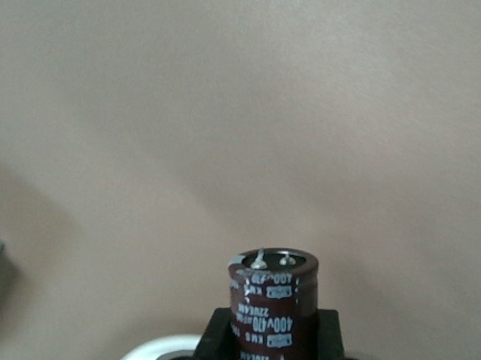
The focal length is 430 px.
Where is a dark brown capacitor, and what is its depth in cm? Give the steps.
Pixel: (274, 304)
Edge pixels: (232, 328), (317, 328)
Size in pixels = 317 - 232 = 85 px
Real size: about 2.8 cm
Depth = focal length * real size / size in pixels = 430 * 2.8 / 85 = 14.2 cm
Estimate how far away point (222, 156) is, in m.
0.23
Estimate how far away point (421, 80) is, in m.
0.21
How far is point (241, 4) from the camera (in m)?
0.22
